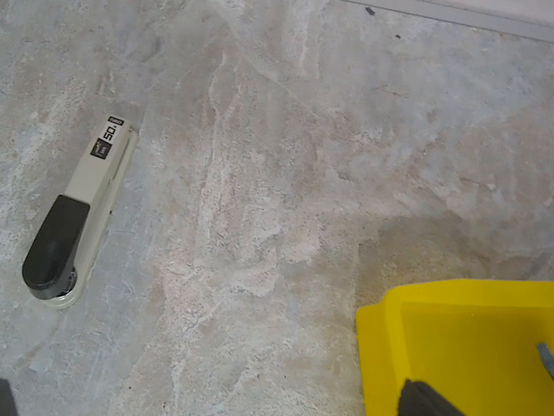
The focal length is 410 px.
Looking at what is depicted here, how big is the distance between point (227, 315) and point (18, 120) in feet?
0.79

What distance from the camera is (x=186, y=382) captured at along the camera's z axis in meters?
0.32

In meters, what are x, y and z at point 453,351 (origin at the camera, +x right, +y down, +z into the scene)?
(0.135, 0.103, 0.368)

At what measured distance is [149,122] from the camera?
1.162ft

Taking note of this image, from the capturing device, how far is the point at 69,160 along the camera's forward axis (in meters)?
0.33

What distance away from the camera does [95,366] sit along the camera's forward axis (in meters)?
0.30

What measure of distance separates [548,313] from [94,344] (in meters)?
0.37

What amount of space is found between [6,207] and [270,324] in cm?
23.4

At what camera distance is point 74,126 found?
337 millimetres

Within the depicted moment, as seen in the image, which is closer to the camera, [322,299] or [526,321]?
[322,299]

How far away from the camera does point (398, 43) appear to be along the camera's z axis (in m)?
0.44

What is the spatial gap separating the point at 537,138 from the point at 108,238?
0.42 metres

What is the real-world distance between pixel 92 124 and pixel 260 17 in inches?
7.84

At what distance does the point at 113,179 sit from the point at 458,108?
1.113 feet

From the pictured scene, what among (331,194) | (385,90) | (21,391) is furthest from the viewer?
(385,90)

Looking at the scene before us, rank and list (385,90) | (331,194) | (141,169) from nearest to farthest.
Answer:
(141,169) → (331,194) → (385,90)

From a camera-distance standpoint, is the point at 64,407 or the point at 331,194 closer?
the point at 64,407

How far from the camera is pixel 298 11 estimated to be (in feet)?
1.38

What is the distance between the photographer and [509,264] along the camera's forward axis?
15.82 inches

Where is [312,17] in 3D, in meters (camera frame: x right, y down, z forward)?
(0.035, -0.187, 0.423)

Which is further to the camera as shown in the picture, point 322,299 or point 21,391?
point 322,299

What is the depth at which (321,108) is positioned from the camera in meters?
0.40

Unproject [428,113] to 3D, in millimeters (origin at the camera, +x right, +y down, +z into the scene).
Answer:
(144, -89, 424)
